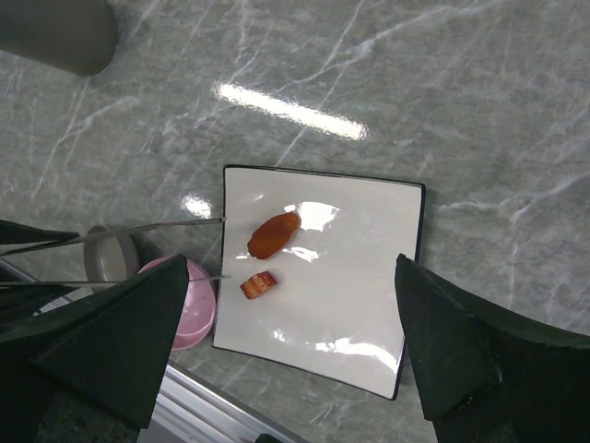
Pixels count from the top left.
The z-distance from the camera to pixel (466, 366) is 0.083 m.
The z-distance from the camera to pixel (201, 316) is 0.448 m.
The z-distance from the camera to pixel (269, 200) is 0.393 m.
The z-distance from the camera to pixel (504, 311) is 0.087 m.
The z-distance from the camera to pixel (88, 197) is 0.506 m.
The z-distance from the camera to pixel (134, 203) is 0.479 m.
